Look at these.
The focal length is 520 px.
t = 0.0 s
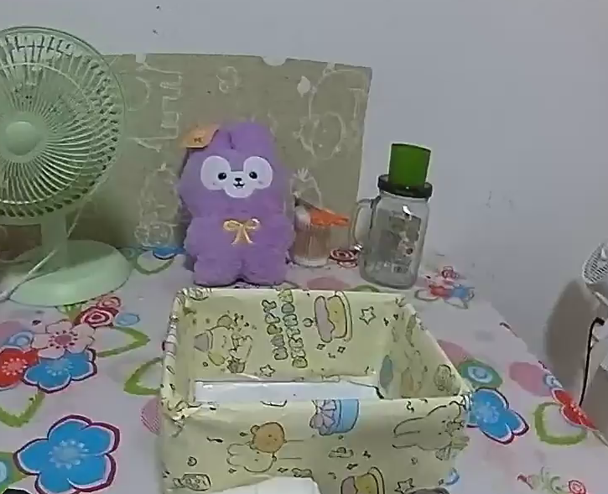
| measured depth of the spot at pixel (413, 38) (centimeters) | 70.9 |
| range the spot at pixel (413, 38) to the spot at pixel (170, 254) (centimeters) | 47.7 |
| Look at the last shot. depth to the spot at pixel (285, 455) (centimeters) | 28.9 |
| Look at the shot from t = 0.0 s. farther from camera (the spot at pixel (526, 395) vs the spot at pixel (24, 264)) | spot at pixel (24, 264) |
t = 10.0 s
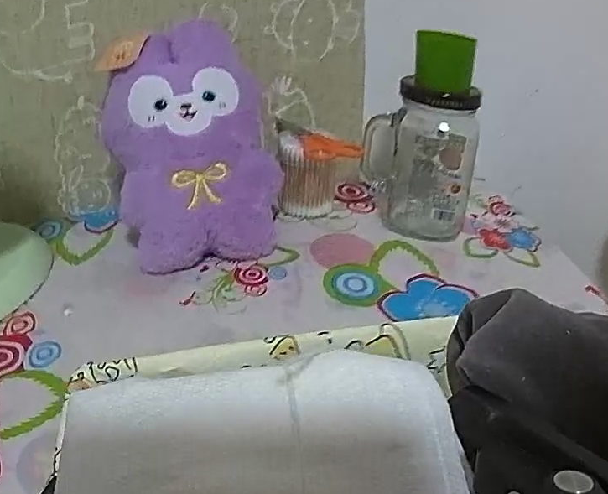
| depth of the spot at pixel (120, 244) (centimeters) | 45.9 |
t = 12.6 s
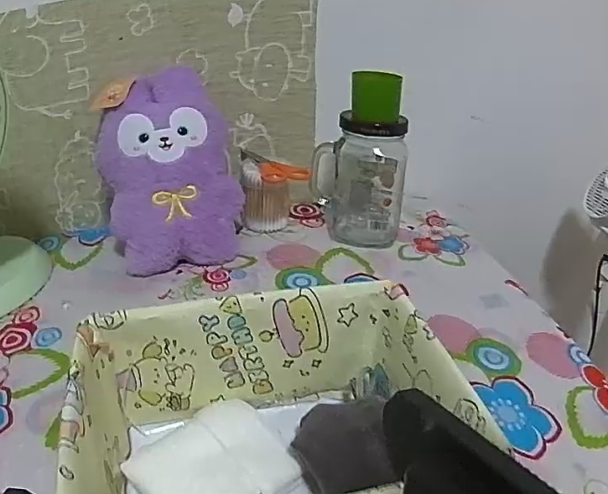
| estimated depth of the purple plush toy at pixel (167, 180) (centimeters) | 48.7 |
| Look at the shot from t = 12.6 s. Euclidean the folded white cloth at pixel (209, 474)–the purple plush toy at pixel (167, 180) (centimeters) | 30.9 |
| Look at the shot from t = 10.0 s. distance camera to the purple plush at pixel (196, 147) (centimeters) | 39.6 |
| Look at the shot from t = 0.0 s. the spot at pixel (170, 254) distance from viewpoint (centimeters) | 71.6 |
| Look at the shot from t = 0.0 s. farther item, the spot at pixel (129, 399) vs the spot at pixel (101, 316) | spot at pixel (101, 316) |
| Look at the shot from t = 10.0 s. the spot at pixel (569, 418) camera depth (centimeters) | 10.0 |
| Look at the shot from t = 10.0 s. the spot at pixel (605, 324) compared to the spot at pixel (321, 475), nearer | spot at pixel (321, 475) |
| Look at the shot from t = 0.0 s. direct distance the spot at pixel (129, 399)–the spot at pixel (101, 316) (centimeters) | 15.9 |
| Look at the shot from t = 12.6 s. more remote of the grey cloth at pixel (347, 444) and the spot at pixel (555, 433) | spot at pixel (555, 433) |
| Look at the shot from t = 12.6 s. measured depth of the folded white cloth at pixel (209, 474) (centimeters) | 25.6 |
